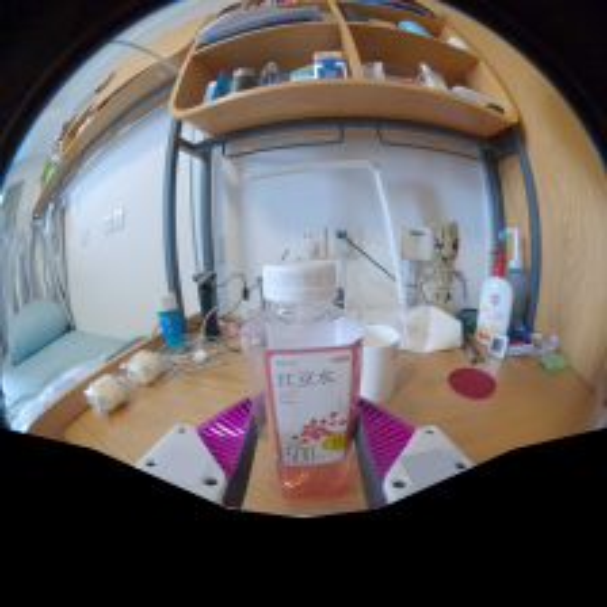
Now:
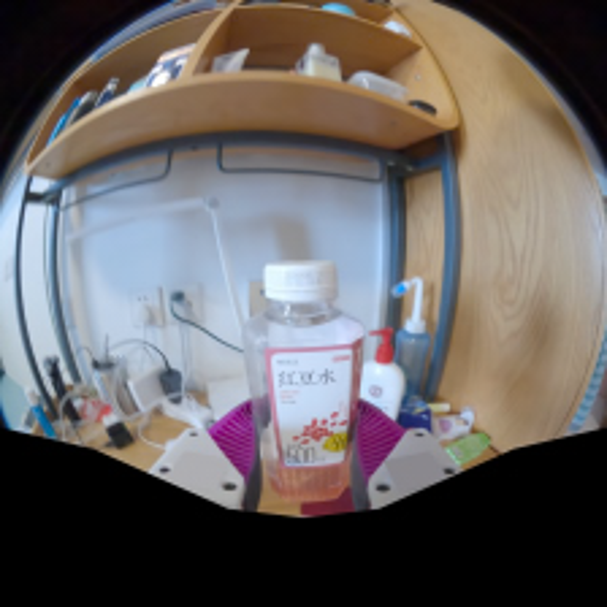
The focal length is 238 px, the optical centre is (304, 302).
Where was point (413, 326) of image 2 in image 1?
[514, 264]
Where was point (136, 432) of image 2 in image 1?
hidden
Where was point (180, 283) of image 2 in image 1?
[343, 225]
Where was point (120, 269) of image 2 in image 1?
[287, 212]
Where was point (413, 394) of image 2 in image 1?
[516, 318]
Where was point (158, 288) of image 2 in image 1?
[324, 228]
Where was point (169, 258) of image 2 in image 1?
[334, 205]
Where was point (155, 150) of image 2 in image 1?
[327, 122]
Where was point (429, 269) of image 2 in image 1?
[521, 227]
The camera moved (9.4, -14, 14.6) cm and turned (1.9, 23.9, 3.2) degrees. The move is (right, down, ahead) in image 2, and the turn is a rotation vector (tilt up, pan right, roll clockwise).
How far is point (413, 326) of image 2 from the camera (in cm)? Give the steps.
Same point in image 1: (514, 264)
Lens distortion: too large to triangulate
Estimated depth ≈ 39.4 cm
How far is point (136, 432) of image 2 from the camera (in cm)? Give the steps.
Same point in image 1: hidden, so can't triangulate
Estimated depth ≈ 30.0 cm
